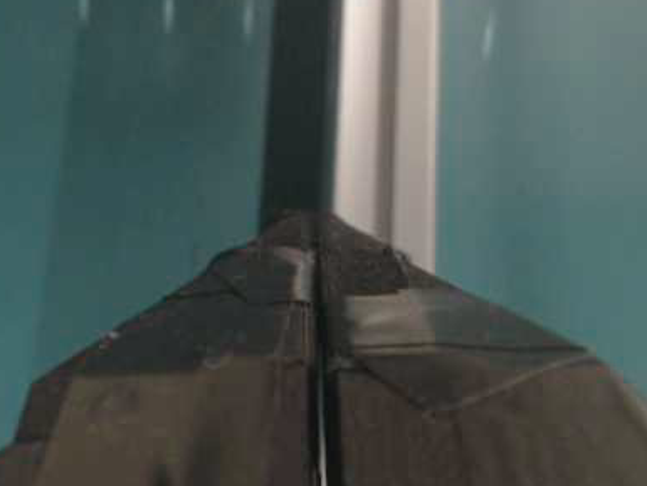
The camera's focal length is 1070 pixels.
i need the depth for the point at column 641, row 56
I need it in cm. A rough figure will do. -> 40 cm.
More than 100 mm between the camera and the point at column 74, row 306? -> Yes.
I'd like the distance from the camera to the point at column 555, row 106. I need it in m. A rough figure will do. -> 0.39 m.
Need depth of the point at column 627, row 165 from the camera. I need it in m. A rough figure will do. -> 0.39 m.
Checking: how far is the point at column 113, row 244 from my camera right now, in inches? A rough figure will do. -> 14 in.
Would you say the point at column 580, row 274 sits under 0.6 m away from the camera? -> Yes.
